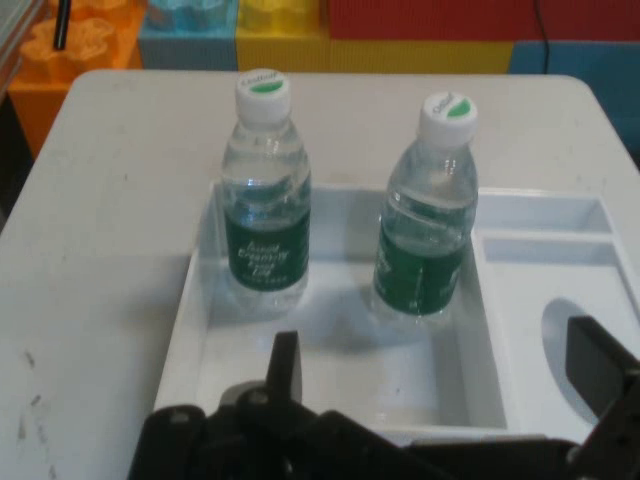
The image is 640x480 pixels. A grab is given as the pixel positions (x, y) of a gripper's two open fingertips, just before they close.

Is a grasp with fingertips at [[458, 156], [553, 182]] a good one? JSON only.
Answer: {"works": false, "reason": "finger_hits_object"}

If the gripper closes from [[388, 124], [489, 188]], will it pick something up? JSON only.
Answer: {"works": true}

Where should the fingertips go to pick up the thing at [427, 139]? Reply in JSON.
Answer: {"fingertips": [[394, 150], [486, 166]]}

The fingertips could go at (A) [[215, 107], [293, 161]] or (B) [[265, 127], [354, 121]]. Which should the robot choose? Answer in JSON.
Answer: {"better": "A", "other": "finger_hits_object"}

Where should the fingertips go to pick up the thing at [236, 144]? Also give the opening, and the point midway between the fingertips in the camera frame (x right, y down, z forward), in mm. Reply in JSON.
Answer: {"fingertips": [[218, 137], [311, 134]], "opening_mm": 56, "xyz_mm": [-34, -62, 368]}

